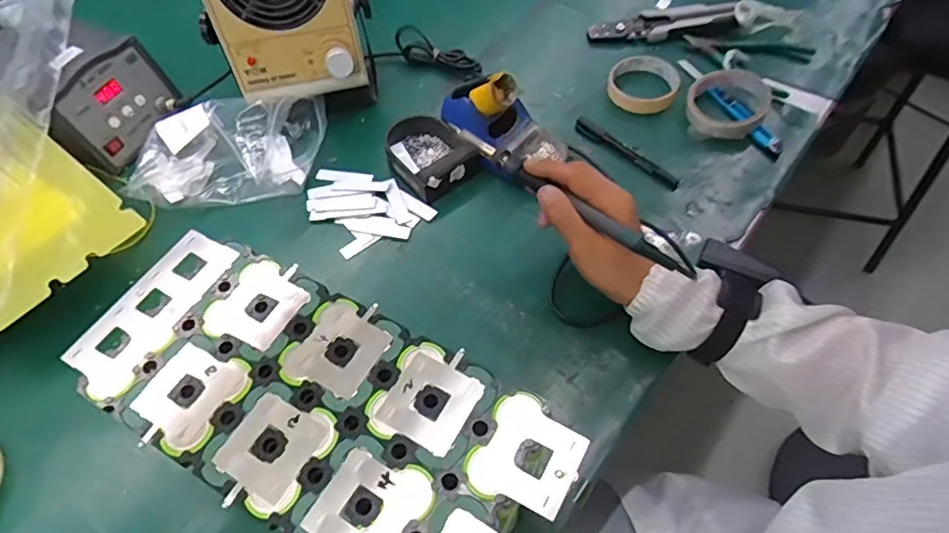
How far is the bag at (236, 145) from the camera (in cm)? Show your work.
Endpoints: (139, 151), (320, 149)
Real size: about 19.8 cm
Apparent size = sqrt((320 - 139)^2 + (151 - 149)^2) = 181 px
Focal length: about 570 px
Depth = focal length * real size / apparent size = 570 * 19.8 / 181 = 62.4 cm
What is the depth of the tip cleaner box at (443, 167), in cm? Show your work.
Endpoints: (399, 121), (448, 193)
Real size: about 9.8 cm
Apparent size = sqrt((448 - 399)^2 + (193 - 121)^2) = 87 px
Depth = focal length * real size / apparent size = 570 * 9.8 / 87 = 64.2 cm
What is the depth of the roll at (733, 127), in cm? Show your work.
Endpoints: (685, 103), (771, 103)
Real size: about 9.9 cm
Apparent size = 771 - 685 = 86 px
Depth = focal length * real size / apparent size = 570 * 9.9 / 86 = 65.6 cm
